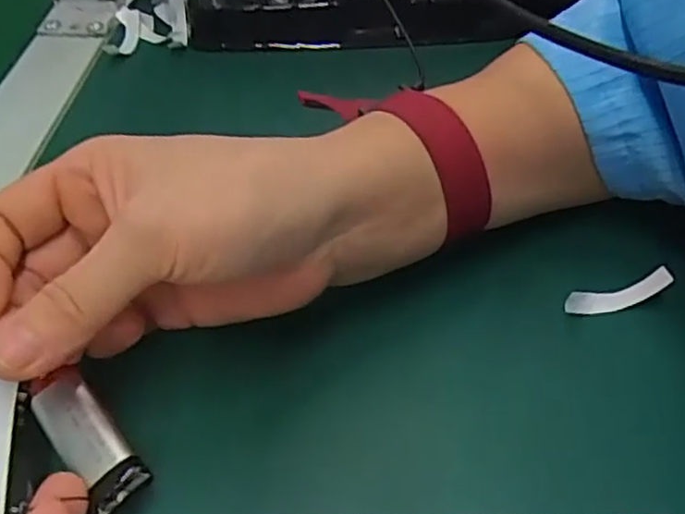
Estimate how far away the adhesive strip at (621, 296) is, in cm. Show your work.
Endpoints: (564, 310), (674, 279)
True span: about 4.3 cm
Span in the image = sqrt((674 - 564)^2 + (310 - 279)^2) = 114 px
Focal length: about 690 px
Depth = focal length * true span / span in the image = 690 * 4.3 / 114 = 26.0 cm
